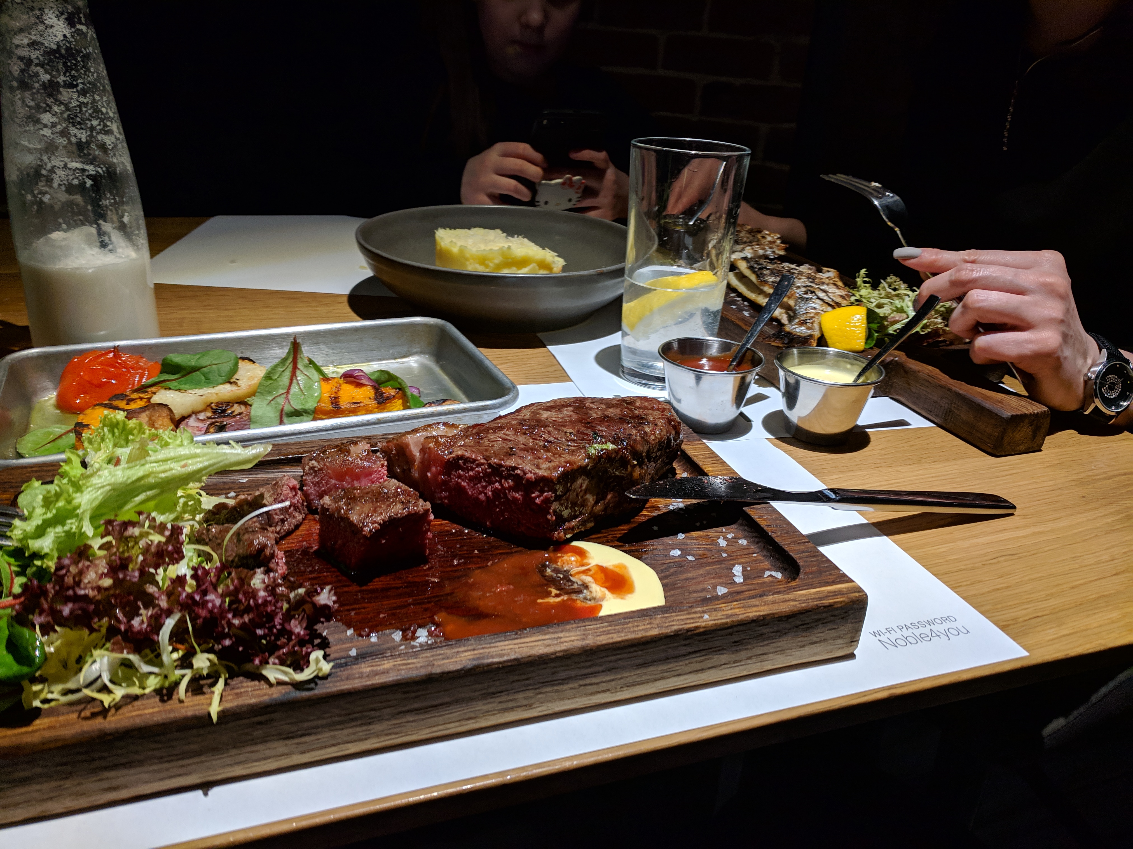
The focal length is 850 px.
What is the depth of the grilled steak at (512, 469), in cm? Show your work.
Opposite edges: (396, 479), (680, 420)
Real span ≈ 13.3 cm
Apparent span = √((680 − 396)² + (479 − 420)²) = 290 px
Depth = focal length × real span / apparent span = 850 × 13.3 / 290 = 39.0 cm
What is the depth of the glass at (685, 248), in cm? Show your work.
Opposite edges: (685, 139), (661, 389)
Real span ≈ 16.4 cm
Apparent span = √((685 − 661)² + (389 − 139)²) = 251 px
Depth = focal length × real span / apparent span = 850 × 16.4 / 251 = 55.5 cm
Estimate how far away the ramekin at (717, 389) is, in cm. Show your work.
Opposite edges: (660, 356), (763, 357)
Real span ≈ 6.1 cm
Apparent span = √((763 − 660)² + (357 − 356)²) = 103 px
Depth = focal length × real span / apparent span = 850 × 6.1 / 103 = 50.3 cm
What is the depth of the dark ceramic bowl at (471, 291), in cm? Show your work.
Opposite edges: (360, 252), (625, 259)
Real span ≈ 21.4 cm
Apparent span = √((625 − 360)² + (259 − 252)²) = 265 px
Depth = focal length × real span / apparent span = 850 × 21.4 / 265 = 68.6 cm
